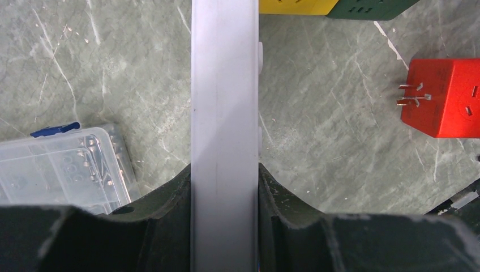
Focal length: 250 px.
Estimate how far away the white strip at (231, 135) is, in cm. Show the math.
Actual size ≈ 2.8 cm
Edges: (191, 135), (257, 136)
Size in the image = sqrt((257 - 191)^2 + (136 - 135)^2) = 66 px
Distance from the camera = focal length * actual size / size in the image = 250 * 2.8 / 66 = 10.6 cm
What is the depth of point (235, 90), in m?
0.10
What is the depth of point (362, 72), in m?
0.23
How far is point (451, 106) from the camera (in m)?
0.18
